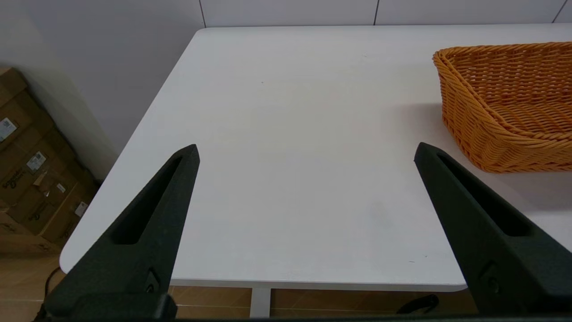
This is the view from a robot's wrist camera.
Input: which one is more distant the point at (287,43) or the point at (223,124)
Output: the point at (287,43)
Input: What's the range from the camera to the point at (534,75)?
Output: 16.1in
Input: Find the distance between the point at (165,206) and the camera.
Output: 3.3in
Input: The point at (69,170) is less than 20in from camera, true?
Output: no
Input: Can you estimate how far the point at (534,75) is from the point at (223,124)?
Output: 17.9in
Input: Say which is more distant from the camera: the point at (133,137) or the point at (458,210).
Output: the point at (133,137)
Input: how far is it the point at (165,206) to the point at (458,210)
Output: 3.6in
